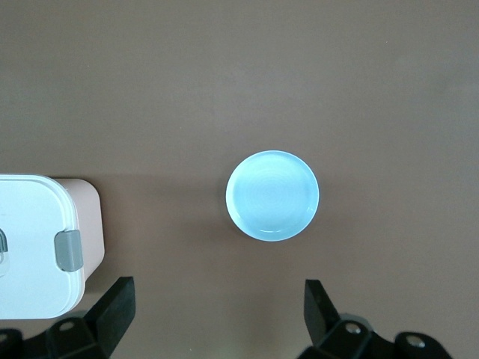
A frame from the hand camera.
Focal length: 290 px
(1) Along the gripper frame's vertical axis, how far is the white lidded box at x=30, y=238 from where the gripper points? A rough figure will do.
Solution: Down 0.06 m
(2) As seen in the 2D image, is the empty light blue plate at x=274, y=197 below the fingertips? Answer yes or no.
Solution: No
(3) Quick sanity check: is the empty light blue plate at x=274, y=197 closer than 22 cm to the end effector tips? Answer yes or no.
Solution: No
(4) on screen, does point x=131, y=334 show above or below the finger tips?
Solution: Below
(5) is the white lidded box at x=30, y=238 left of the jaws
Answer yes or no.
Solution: Yes
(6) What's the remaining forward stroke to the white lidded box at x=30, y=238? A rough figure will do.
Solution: 0.28 m
